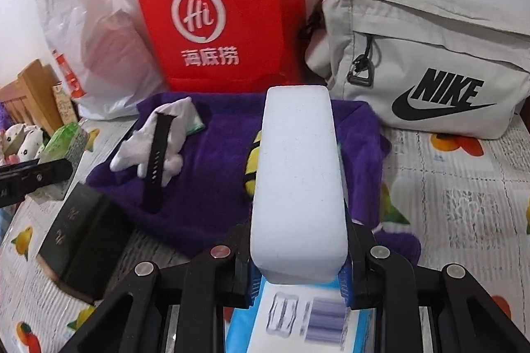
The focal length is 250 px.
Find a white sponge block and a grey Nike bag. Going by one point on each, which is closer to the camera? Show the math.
White sponge block: at (298, 241), depth: about 7.7 cm
Grey Nike bag: at (435, 62), depth: about 25.7 cm
Compare the depths: 7.7 < 25.7
Answer: white sponge block
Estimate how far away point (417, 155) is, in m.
0.297
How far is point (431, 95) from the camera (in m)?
0.275
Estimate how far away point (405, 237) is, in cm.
19.8
